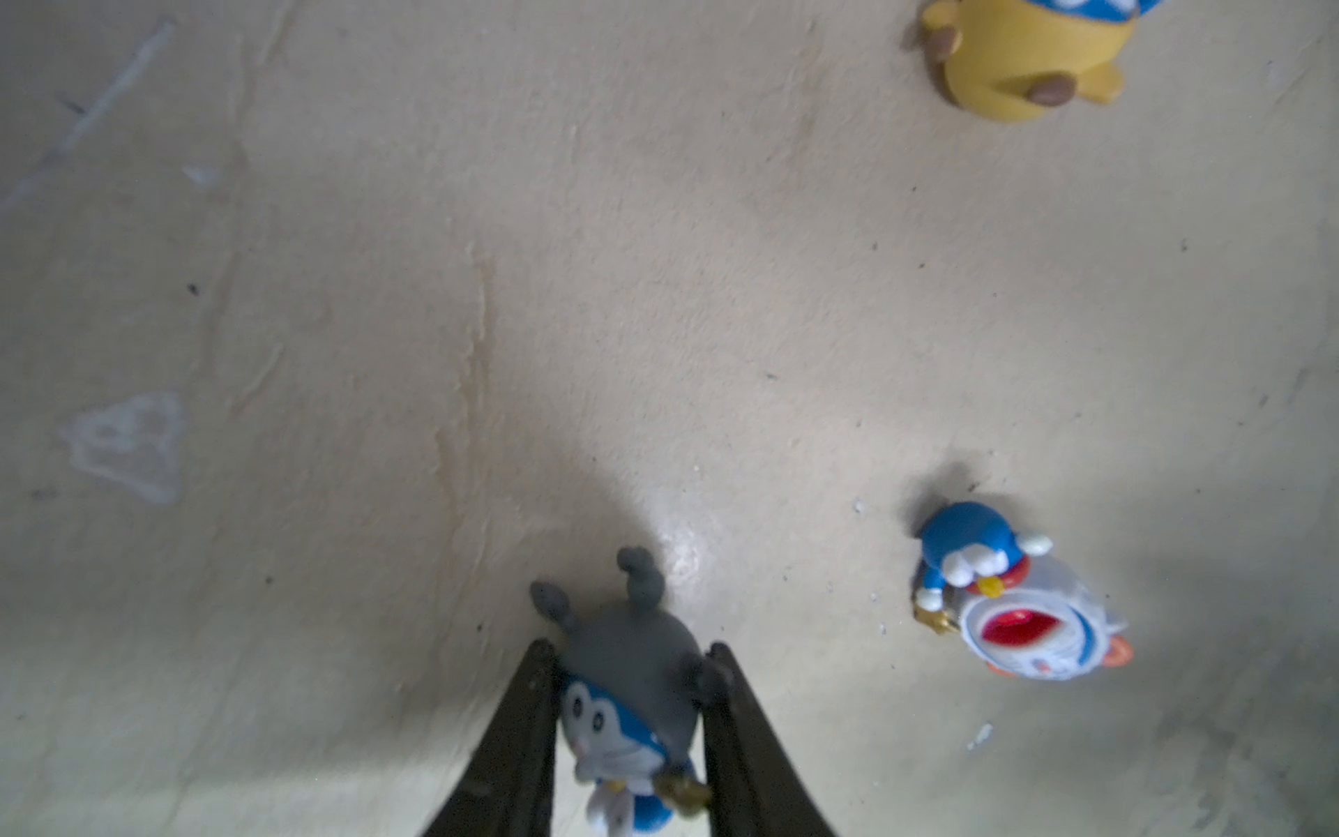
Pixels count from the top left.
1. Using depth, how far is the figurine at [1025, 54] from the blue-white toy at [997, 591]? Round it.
About 11cm.
